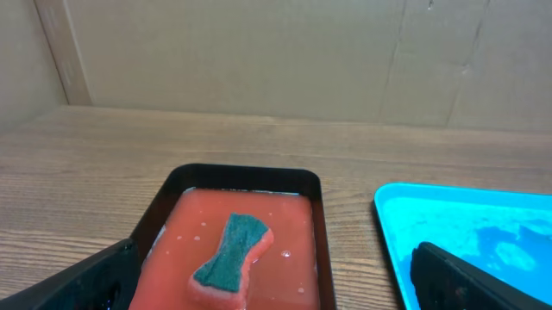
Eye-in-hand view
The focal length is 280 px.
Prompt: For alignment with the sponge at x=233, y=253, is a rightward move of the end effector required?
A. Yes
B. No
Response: B.

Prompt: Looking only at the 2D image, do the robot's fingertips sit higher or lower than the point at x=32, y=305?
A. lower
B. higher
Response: B.

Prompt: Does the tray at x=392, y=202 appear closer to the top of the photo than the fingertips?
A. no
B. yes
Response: B.

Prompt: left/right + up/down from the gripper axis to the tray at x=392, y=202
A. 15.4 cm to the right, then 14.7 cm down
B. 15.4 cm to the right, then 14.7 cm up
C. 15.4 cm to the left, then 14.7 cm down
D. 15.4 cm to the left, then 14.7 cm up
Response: A.

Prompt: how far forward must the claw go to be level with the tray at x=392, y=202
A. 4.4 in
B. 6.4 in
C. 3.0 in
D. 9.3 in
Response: D.

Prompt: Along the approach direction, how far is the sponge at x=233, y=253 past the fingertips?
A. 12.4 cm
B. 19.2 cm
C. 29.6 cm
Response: A.

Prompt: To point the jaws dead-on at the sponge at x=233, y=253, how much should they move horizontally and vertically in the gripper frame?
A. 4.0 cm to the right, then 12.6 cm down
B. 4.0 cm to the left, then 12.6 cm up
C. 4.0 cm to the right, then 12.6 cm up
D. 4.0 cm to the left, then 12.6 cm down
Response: D.

